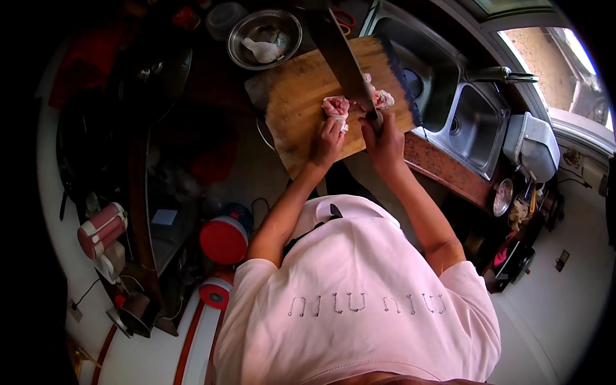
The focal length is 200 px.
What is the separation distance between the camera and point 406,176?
34.0 cm

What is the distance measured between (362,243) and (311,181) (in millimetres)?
216

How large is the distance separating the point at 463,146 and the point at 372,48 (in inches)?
26.92

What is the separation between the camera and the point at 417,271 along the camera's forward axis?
221 millimetres

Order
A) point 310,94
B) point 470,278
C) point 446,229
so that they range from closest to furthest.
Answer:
point 470,278
point 446,229
point 310,94

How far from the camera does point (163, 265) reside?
0.855 metres

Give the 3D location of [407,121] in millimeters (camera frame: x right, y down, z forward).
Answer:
(261, -235, 513)

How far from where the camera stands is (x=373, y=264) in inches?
9.72

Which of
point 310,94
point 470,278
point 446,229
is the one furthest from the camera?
point 310,94

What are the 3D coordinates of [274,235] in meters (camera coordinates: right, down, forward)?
(-0.084, 0.064, 0.360)

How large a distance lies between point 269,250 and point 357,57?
51.9 centimetres

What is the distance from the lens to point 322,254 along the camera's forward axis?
26.8cm

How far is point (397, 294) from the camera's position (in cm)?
19.9

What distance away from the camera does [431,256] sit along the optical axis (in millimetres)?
359

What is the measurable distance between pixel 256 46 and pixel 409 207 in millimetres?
538

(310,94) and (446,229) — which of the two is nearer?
(446,229)

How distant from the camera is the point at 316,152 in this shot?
466 mm

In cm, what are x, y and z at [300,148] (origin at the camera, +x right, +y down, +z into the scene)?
(-5.1, -14.1, 51.7)

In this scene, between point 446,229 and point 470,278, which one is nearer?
point 470,278

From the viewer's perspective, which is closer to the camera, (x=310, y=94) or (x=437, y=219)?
(x=437, y=219)

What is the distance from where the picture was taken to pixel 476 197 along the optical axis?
0.674 m

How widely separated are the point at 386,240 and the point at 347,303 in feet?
0.408

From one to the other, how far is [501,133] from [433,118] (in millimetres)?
367
